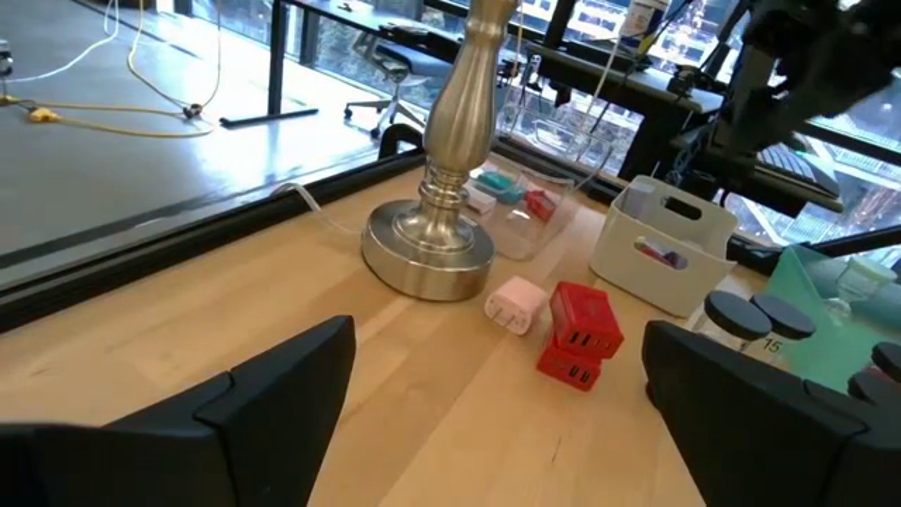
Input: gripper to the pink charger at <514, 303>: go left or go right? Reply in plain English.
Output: In this image, the pink charger at <514, 303> sits on the gripper's right.
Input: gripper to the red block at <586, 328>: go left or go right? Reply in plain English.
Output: In this image, the red block at <586, 328> sits on the gripper's right.
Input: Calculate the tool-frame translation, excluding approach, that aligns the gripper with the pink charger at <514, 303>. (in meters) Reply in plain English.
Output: In the end effector's frame, pointing the fingers straight at the pink charger at <514, 303> calls for a shift of 0.040 m to the right and 0.115 m down.
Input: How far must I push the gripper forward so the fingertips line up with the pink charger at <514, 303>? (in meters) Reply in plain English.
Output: Depth-wise, along the approach, the pink charger at <514, 303> lies in front of the fingers by 0.260 m.
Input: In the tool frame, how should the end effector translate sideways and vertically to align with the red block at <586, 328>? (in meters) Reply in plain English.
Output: To line the gripper up with the red block at <586, 328> in its own frame, it should move 0.088 m to the right and 0.111 m down.
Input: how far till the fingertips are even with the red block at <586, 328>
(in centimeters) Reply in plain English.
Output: The approach-axis offset between the TCP and the red block at <586, 328> is 20.8 cm.
